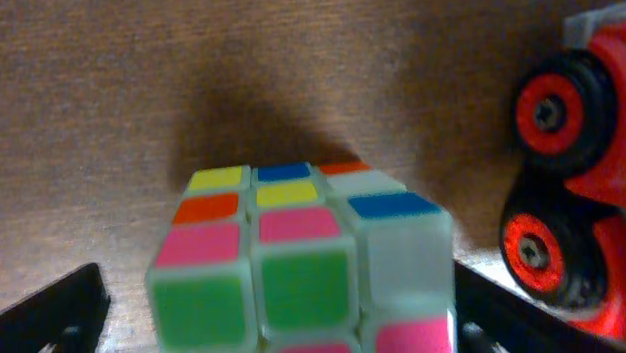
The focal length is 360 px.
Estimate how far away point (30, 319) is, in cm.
6.6
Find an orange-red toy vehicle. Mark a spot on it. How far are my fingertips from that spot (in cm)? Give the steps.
Where the fingertips would meet: pixel (271, 281), depth ≈ 9.5 cm
Orange-red toy vehicle: pixel (564, 224), depth ≈ 9.6 cm
Forward = object depth - fingertip depth = 9.6 - 9.5 = 0.1 cm
Right of the fingertips ≈ 7.9 cm
Down from the fingertips ≈ -1.5 cm
Total distance = sqrt(forward^2 + right^2 + down^2) = sqrt(0.1^2 + 7.9^2 + (-1.5)^2) = 8.0 cm
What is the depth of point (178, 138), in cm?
11.7
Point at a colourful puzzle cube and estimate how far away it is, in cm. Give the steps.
Position in the image: (304, 258)
Edge pixels: (252, 274), (356, 268)
Span in the image = sqrt((356 - 252)^2 + (274 - 268)^2) = 104 px
Real span ≈ 1.8 cm
Depth = focal length * real span / span in the image = 360 * 1.8 / 104 = 6.2 cm
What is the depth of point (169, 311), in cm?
6.2
